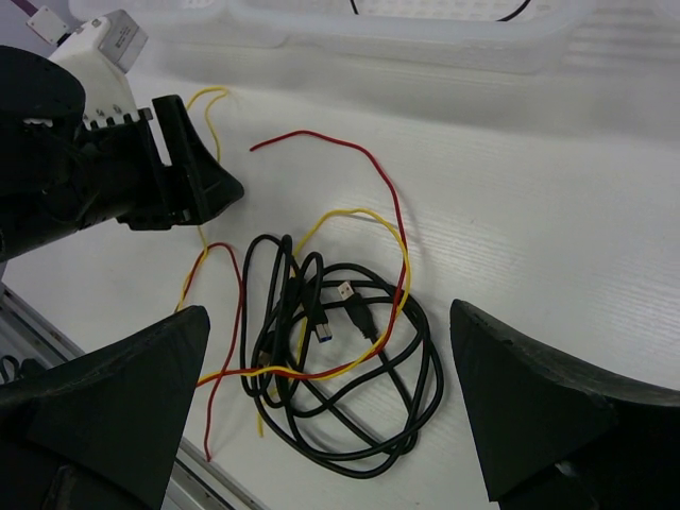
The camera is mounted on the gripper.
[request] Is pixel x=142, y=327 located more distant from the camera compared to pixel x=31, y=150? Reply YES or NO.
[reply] YES.
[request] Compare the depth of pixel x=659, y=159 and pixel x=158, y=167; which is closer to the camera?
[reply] Pixel x=659, y=159.
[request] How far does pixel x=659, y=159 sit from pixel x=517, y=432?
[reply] 10 inches.
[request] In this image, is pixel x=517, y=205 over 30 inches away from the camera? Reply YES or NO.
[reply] NO.
